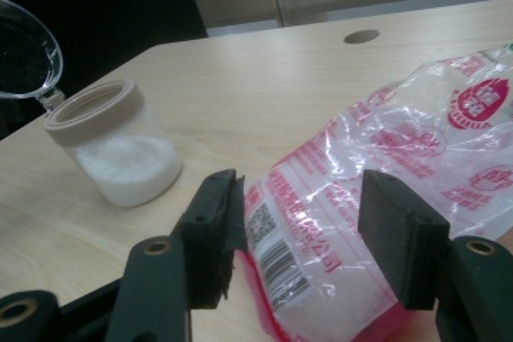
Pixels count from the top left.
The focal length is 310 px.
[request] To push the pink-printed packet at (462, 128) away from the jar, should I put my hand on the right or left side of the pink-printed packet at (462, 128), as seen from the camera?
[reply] left
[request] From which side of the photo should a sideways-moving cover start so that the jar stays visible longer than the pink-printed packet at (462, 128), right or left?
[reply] right
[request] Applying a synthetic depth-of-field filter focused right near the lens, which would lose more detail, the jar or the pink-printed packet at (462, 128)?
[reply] the jar
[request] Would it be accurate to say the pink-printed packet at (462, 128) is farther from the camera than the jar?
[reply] no
